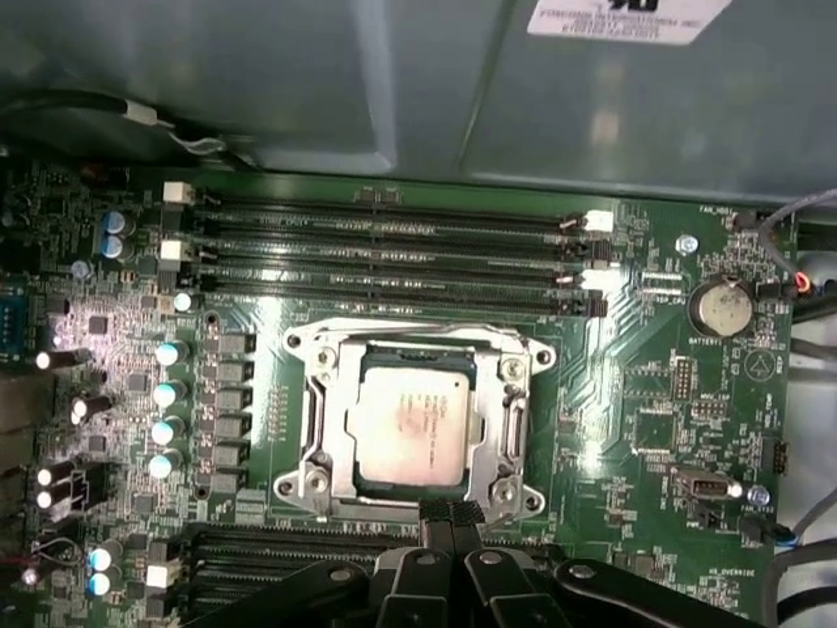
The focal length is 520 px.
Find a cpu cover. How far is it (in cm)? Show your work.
Pixel: (513, 419)
Endpoints: (303, 411), (526, 426)
Span in the image = √((526 − 303)² + (426 − 411)²) = 224 px
True span ≈ 8.3 cm
Distance from the camera = focal length × true span ÷ span in the image = 520 × 8.3 ÷ 224 = 19.3 cm
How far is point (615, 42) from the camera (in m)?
0.095
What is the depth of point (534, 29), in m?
0.093
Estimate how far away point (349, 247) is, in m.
0.194
